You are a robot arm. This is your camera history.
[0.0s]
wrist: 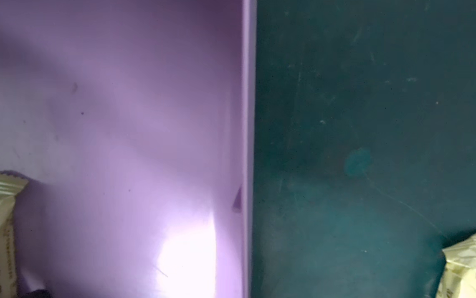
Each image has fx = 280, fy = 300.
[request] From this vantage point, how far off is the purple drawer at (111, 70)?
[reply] 12.3 centimeters
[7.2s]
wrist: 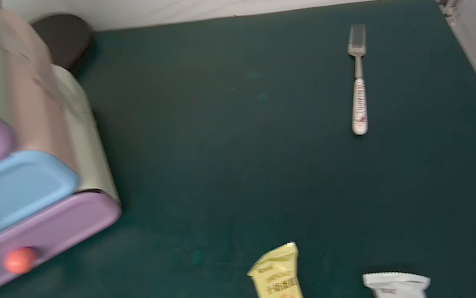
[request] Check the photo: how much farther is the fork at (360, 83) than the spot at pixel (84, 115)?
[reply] 6.5 centimeters
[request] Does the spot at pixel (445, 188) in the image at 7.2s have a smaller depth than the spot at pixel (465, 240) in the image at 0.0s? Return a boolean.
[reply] false
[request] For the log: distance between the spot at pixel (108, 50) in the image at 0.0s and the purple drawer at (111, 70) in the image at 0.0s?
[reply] 0.7 centimeters
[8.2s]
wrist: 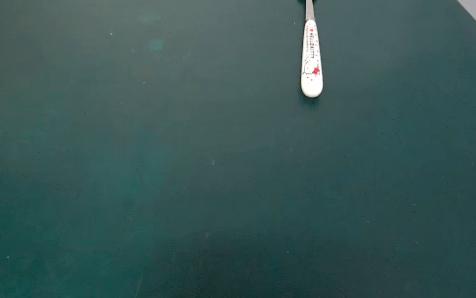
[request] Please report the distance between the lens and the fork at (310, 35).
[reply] 26.8 centimeters
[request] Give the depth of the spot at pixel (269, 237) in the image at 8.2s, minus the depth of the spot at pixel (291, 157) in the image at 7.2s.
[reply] -20.5 centimeters
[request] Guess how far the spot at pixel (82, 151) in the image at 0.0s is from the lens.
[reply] 12.9 centimeters
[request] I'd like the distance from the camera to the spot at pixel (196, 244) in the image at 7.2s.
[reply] 31.8 centimeters
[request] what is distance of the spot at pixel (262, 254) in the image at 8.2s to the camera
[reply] 15.5 centimeters
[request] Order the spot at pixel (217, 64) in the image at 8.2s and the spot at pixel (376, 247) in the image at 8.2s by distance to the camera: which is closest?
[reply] the spot at pixel (376, 247) in the image at 8.2s
